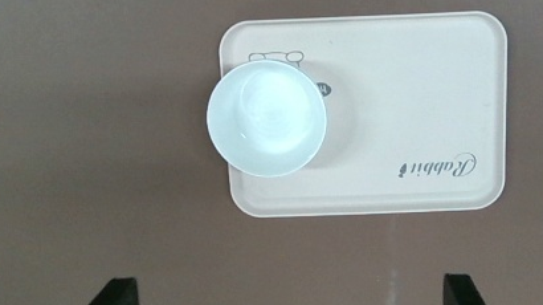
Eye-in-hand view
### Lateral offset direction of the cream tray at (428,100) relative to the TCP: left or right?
Right

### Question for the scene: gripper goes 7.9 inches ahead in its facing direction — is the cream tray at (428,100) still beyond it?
Yes

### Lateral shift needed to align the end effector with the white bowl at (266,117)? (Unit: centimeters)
Left 5.4 centimeters

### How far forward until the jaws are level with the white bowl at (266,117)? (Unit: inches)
Around 15.4 inches

